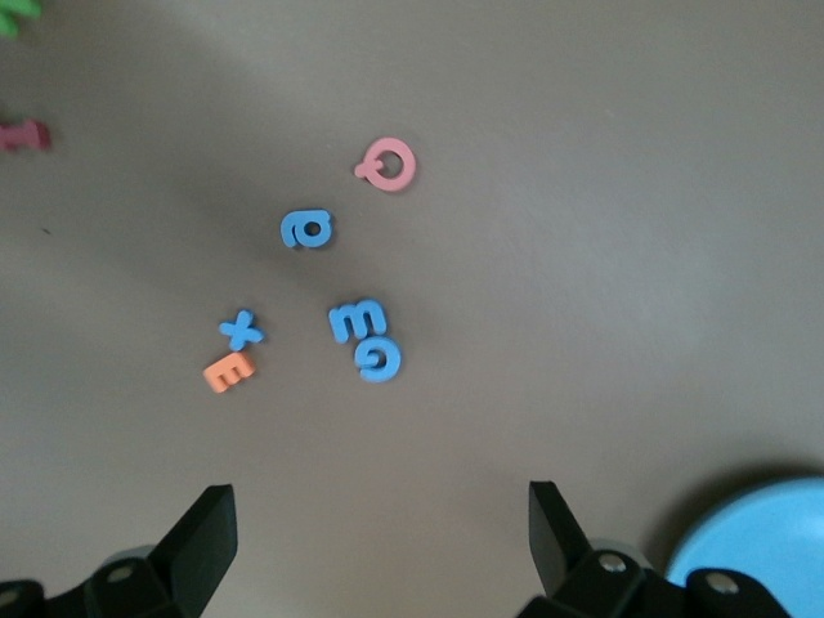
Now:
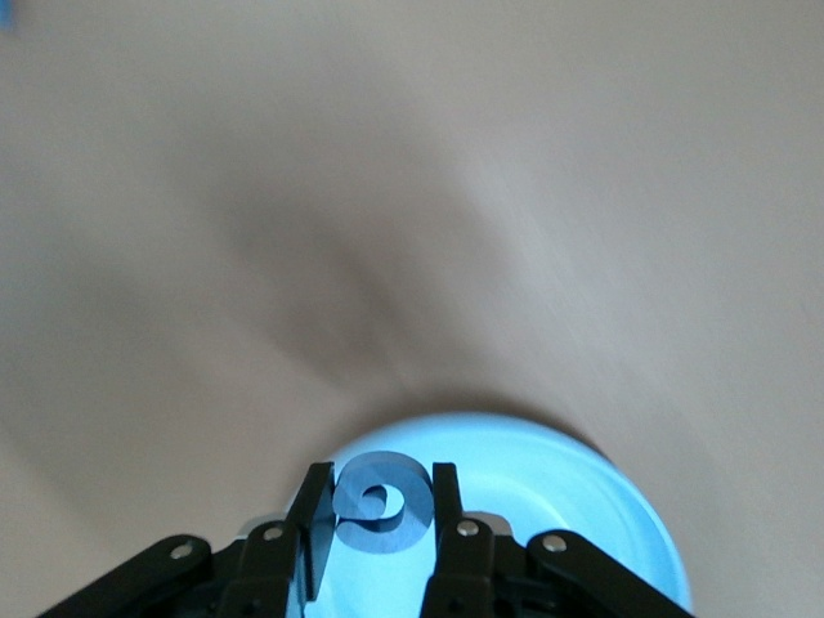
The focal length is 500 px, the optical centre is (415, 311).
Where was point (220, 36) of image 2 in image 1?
[532, 295]
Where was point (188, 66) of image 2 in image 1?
[514, 319]
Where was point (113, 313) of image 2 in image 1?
[493, 483]
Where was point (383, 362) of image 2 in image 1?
[684, 461]
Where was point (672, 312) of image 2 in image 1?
out of view
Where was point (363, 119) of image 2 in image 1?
[640, 318]
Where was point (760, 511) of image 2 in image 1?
out of view
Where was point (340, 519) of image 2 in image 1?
moved
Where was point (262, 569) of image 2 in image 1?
on the gripper
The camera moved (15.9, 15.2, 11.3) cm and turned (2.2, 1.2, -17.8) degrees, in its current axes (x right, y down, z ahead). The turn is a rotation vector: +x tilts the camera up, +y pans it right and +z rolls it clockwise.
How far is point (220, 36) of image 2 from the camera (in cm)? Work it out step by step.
In image 1: (532, 295)
Lens distortion: small
Corrected for the turn = (532, 295) rotated by (-2.2, -1.2, 17.8) degrees = (518, 349)
Disparity in y = 349 − 36 = 313 px
Pixels from centre = 349 − 311 = 38 px
Depth = (focal length × move down − pixels from centre × move ahead) ÷ disparity = (500 × 15.2 − 38 × 11.3) ÷ 313 = (7600 − 429.4) ÷ 313 = 7170.6 ÷ 313 = 22.9 cm
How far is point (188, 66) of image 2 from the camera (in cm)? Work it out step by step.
In image 1: (514, 319)
Lens distortion: small
Corrected for the turn = (514, 319) rotated by (-2.2, -1.2, 17.8) degrees = (493, 366)
Disparity in x = 493 − 188 = 305 px
Pixels from centre = 493 − 415 = 78 px
Depth = (focal length × move right − pixels from centre × move ahead) ÷ disparity = (500 × 15.9 − 78 × 11.3) ÷ 305 = (7950 − 881.4) ÷ 305 = 7068.6 ÷ 305 = 23.2 cm
